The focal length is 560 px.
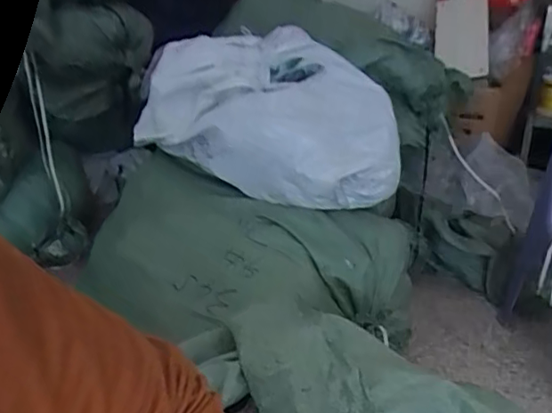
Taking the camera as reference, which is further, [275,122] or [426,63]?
[426,63]

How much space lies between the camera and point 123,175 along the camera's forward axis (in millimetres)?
2100

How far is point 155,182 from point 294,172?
0.36 m

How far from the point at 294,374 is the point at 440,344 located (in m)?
0.77

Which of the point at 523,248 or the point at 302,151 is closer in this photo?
the point at 302,151

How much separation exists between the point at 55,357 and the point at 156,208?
1.03 m

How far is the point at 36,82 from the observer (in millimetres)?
1483

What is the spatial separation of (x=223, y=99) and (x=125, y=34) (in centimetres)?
75.1

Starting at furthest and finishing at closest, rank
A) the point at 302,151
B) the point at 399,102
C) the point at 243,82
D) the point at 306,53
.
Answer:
the point at 399,102, the point at 306,53, the point at 243,82, the point at 302,151

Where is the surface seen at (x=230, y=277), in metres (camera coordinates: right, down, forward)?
(-0.090, 0.140, 1.098)

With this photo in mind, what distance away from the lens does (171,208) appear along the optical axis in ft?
4.16

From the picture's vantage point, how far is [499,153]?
67.47 inches

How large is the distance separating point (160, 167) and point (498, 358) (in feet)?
3.01

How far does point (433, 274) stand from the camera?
5.187 feet

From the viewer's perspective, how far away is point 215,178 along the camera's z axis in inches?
50.67

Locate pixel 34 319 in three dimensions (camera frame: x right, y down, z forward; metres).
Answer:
(-0.114, 0.054, 0.262)

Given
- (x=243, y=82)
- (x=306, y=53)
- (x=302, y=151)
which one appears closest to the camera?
(x=302, y=151)

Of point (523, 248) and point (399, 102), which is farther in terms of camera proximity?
point (399, 102)

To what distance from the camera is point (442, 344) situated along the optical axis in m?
1.32

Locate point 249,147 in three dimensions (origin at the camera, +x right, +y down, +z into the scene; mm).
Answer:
(-57, -128, 1203)

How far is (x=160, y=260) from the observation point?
119.1 centimetres

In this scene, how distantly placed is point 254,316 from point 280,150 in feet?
1.47

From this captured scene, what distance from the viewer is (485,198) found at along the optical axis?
157.2 centimetres
